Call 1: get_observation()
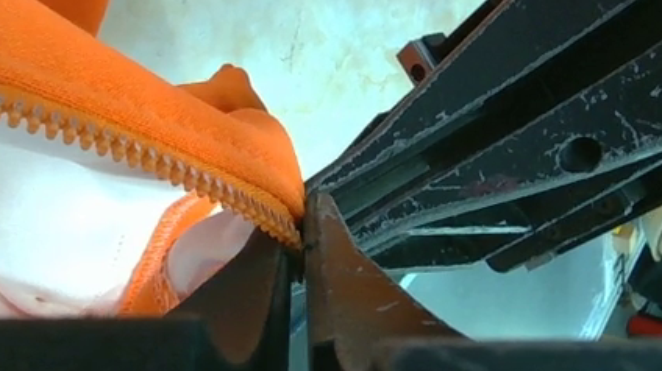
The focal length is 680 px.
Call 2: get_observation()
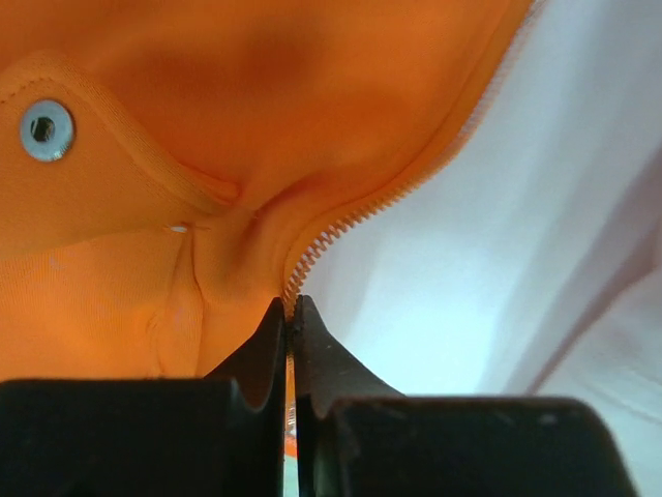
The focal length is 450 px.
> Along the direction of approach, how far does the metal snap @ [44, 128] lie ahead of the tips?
Estimated 3cm.
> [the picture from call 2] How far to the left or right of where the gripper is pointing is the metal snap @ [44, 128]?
It comes to 7cm left.
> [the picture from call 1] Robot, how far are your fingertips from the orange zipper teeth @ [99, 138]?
Looks like 5cm.
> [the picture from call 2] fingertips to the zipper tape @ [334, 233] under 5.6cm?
yes
